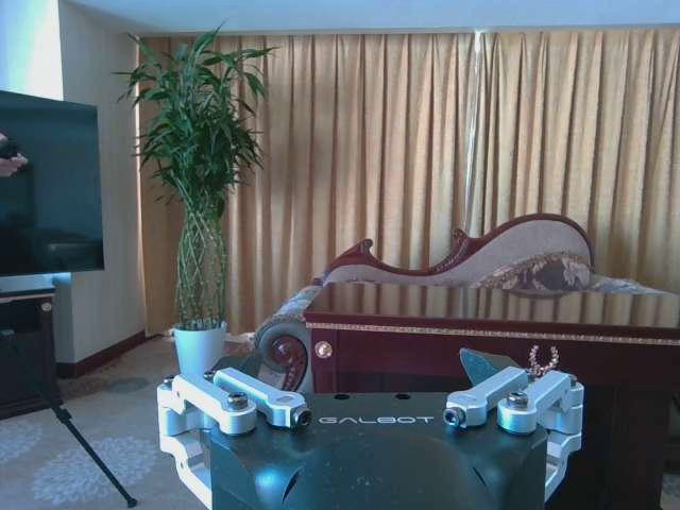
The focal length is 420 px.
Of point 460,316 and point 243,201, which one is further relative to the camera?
point 243,201

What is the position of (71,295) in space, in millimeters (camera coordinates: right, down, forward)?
(-1685, 220, 2591)

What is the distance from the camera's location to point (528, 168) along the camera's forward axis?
3.048 metres

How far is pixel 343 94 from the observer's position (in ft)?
10.139

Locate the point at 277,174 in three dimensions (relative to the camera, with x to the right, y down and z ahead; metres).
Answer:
(-0.488, -0.655, 3.195)

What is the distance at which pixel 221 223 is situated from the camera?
326.1cm

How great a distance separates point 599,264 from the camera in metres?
3.033

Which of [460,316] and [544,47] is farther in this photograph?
[544,47]

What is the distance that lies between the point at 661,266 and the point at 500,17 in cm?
209.6

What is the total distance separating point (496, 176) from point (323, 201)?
129.8 centimetres

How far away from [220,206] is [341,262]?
2.905 ft

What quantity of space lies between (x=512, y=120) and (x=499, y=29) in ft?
2.072

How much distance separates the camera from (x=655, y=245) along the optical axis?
3017mm

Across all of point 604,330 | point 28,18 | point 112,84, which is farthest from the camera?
point 112,84

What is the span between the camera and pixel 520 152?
3.053 meters

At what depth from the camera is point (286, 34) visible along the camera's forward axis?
306.6 cm

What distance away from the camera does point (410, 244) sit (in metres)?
3.167

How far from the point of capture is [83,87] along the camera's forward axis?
8.597 ft

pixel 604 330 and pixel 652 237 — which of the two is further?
pixel 652 237

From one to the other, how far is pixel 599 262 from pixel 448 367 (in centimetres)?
258.2

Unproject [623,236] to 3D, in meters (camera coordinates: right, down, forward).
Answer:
(2.049, -0.177, 3.025)

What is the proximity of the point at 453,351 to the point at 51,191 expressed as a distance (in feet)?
7.473

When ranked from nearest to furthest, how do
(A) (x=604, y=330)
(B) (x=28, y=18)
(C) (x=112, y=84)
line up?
(A) (x=604, y=330)
(B) (x=28, y=18)
(C) (x=112, y=84)
